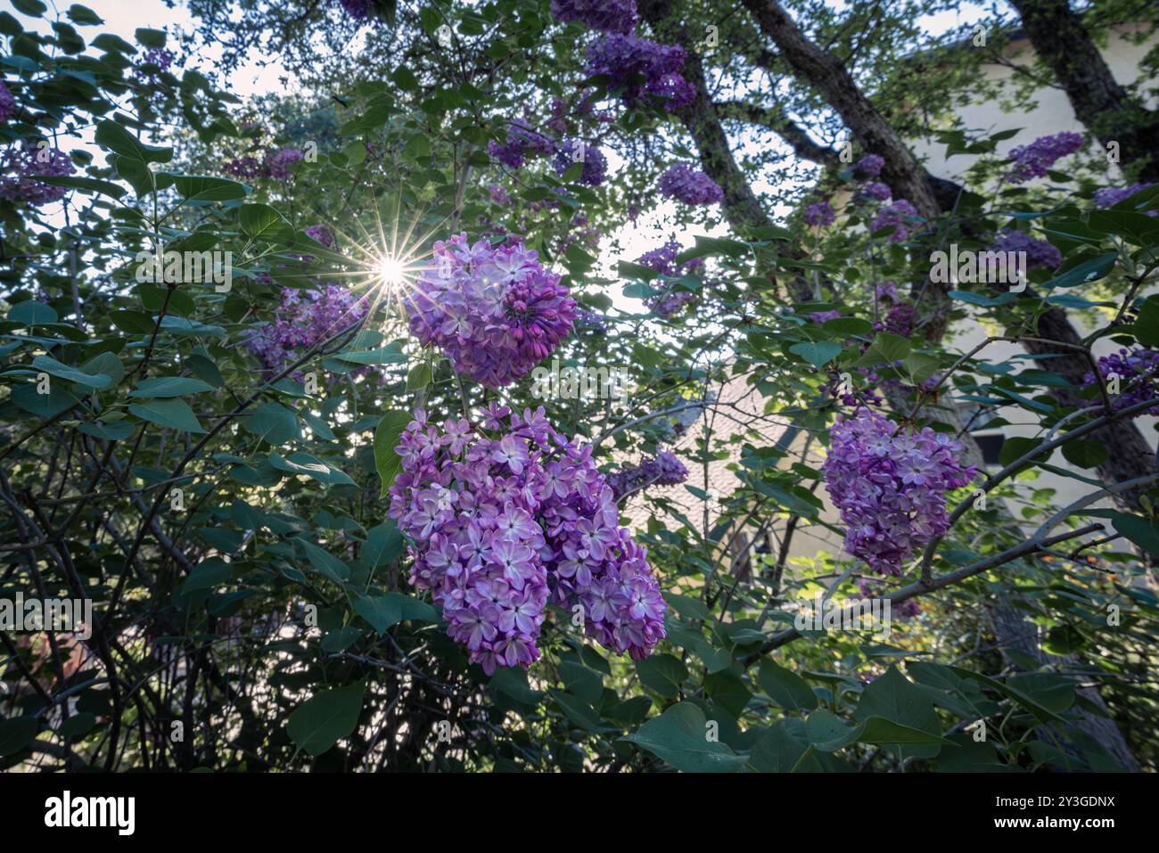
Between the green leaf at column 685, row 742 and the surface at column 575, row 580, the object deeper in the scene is the surface at column 575, row 580.
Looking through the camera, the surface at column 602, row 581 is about 45.1 cm away.
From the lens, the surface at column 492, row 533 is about 42.7 cm away.
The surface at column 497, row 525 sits 43.3 cm from the camera.
